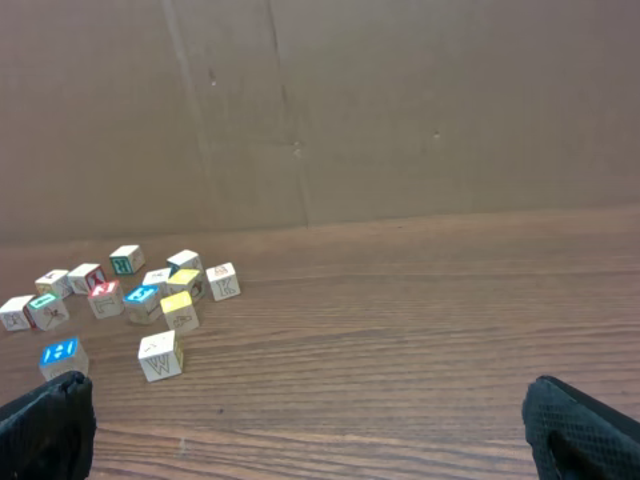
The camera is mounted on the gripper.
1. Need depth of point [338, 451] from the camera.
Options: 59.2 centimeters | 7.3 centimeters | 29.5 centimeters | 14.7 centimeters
29.5 centimeters
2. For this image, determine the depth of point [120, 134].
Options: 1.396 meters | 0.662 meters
0.662 meters
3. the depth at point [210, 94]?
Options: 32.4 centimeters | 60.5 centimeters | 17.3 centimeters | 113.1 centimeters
60.5 centimeters
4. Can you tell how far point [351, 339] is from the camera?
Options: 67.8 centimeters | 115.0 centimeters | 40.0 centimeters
40.0 centimeters
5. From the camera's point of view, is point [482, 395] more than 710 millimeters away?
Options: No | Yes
No
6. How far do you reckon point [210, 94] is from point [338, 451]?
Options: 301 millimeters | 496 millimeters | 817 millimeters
496 millimeters
